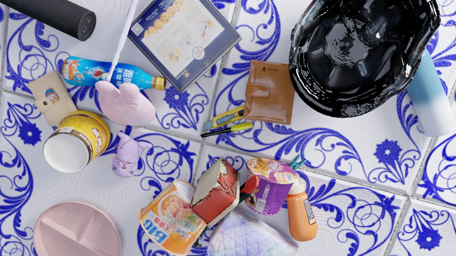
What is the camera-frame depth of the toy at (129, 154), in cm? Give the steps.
Edges: (133, 139), (118, 176)
Physical span across the view ≈ 9.4 cm
Span in pixels = √((133 - 118)² + (176 - 139)²) = 40 px
Focal length ≈ 330 px
Depth = focal length · physical span / span in pixels = 330 · 9.4 / 40 = 77.5 cm
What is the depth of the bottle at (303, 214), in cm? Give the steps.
Edges: (294, 182), (311, 240)
Physical span across the view ≈ 14.1 cm
Span in pixels = √((311 - 294)² + (240 - 182)²) = 60 px
Depth = focal length · physical span / span in pixels = 330 · 14.1 / 60 = 77.5 cm
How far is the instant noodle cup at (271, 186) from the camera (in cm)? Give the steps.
Edges: (270, 158), (270, 215)
Physical span across the view ≈ 12.8 cm
Span in pixels = 215 - 158 = 57 px
Depth = focal length · physical span / span in pixels = 330 · 12.8 / 57 = 74.1 cm
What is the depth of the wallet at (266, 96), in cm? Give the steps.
Edges: (274, 62), (266, 121)
Physical span across the view ≈ 13.1 cm
Span in pixels = √((274 - 266)² + (121 - 62)²) = 60 px
Depth = focal length · physical span / span in pixels = 330 · 13.1 / 60 = 72.0 cm
